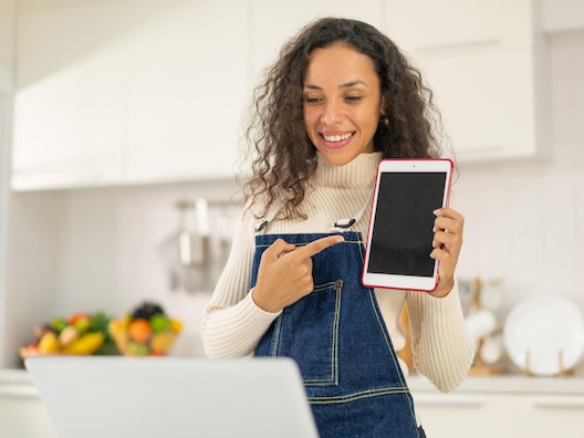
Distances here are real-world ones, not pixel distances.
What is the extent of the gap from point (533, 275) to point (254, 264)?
2195mm

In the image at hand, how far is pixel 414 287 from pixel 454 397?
67.6 inches

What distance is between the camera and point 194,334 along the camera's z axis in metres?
3.93

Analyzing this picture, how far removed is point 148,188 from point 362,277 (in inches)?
111

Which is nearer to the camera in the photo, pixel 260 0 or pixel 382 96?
pixel 382 96

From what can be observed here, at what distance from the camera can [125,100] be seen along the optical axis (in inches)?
149

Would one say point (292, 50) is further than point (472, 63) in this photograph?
No

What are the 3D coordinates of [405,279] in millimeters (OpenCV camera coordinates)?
(157, 83, 1309)

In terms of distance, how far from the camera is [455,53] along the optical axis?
325 cm

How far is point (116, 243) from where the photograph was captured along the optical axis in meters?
4.15

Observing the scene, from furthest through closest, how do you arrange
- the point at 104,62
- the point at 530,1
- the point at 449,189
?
the point at 104,62, the point at 530,1, the point at 449,189

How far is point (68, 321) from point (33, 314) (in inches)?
8.3

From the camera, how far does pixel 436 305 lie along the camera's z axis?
1363mm

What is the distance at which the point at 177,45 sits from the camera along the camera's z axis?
3717mm

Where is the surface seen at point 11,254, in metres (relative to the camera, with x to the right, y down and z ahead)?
(-1.17, 0.15, 3.99)

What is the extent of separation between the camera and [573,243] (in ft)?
11.0

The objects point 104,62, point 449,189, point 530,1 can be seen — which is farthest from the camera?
point 104,62

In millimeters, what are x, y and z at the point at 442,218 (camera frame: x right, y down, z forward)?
(204, -1, 1279)

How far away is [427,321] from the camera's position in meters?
1.39

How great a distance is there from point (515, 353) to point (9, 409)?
73.1 inches

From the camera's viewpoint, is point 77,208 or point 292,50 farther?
point 77,208

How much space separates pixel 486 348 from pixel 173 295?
1373 millimetres

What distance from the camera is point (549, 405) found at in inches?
110
